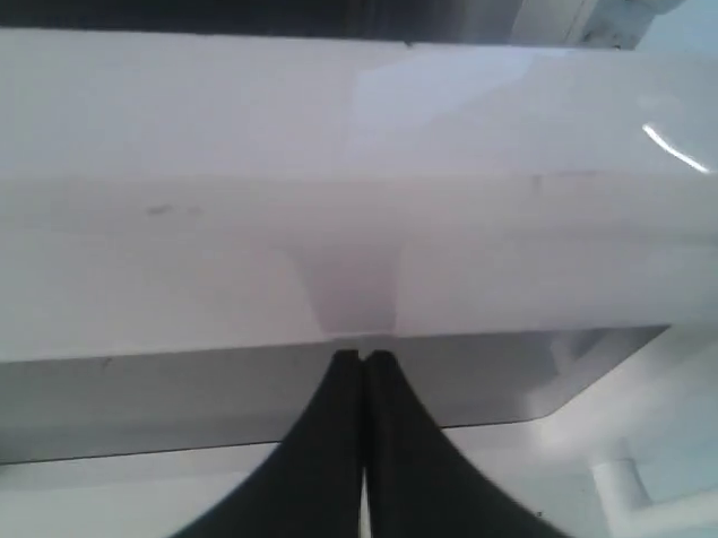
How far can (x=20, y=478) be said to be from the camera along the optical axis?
0.917ft

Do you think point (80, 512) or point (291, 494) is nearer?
point (291, 494)

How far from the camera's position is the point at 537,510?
0.298 metres

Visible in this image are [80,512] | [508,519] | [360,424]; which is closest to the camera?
[508,519]

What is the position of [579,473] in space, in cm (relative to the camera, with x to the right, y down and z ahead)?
(12.0, 11.0, 31.1)

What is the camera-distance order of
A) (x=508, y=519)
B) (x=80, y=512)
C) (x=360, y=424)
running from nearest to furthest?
1. (x=508, y=519)
2. (x=360, y=424)
3. (x=80, y=512)

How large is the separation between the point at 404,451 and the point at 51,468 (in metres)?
0.269

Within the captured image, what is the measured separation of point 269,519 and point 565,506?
0.283 m

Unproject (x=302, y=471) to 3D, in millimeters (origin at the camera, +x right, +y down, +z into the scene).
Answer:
(-7, 26, 74)

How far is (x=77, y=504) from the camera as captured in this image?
277mm

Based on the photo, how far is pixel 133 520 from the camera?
276 mm

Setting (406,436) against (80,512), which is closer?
(406,436)

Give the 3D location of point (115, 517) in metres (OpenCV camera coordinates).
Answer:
(-0.117, 0.119, 0.276)

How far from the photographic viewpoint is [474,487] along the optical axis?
71 millimetres

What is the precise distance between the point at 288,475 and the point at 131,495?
24.7cm

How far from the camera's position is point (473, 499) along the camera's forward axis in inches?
2.70

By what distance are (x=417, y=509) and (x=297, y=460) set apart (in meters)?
0.019

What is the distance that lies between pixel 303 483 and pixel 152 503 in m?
0.246

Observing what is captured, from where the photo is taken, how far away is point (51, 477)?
0.923 ft

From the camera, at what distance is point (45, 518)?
0.272 metres

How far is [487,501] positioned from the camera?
6.8cm

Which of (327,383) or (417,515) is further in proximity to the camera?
(327,383)
